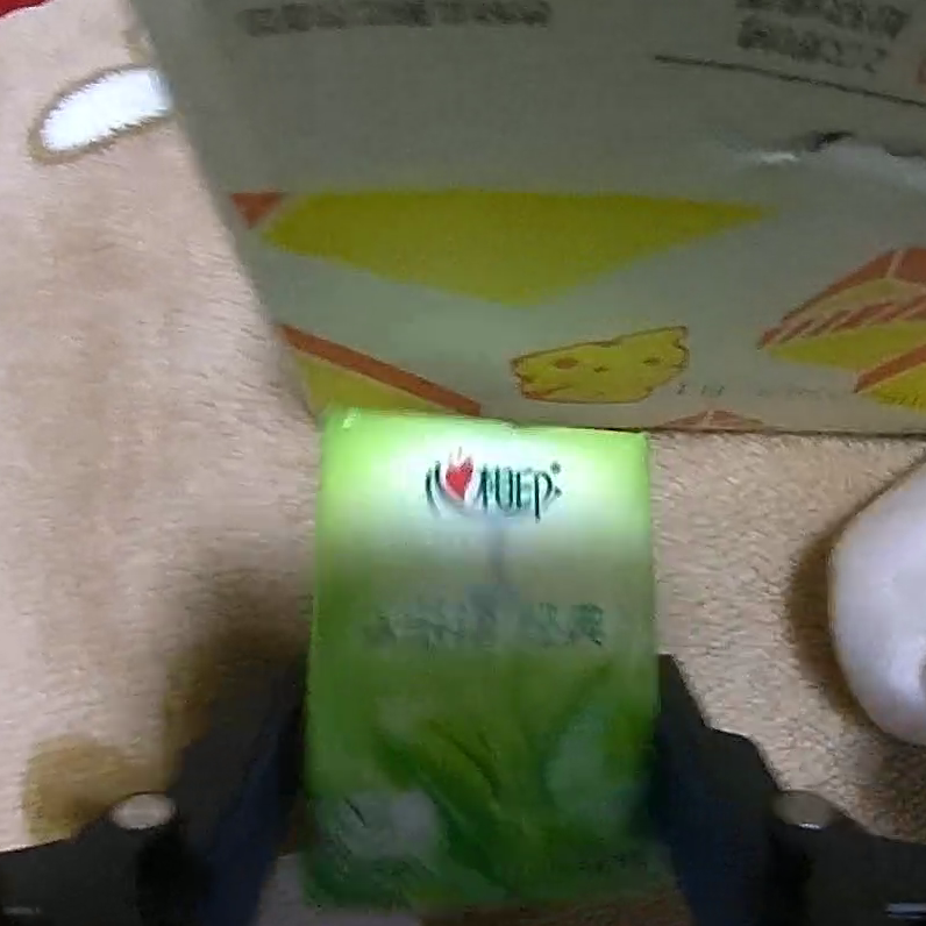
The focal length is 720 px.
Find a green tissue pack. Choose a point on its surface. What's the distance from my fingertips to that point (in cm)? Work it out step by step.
Where the fingertips would meet: at (472, 675), depth: about 13.1 cm
Green tissue pack: at (485, 622), depth: about 9.8 cm
Forward = object depth - fingertip depth = 9.8 - 13.1 = -3.3 cm
Right of the fingertips: about 0.2 cm
Down from the fingertips: about -1.6 cm
Straight-line distance = sqrt(forward^2 + right^2 + down^2) = sqrt((-3.3)^2 + 0.2^2 + (-1.6)^2) = 3.7 cm
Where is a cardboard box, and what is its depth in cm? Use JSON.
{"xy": [583, 102], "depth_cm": 5.4}
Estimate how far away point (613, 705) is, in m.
0.097
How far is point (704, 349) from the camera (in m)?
0.097
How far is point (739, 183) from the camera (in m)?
0.062
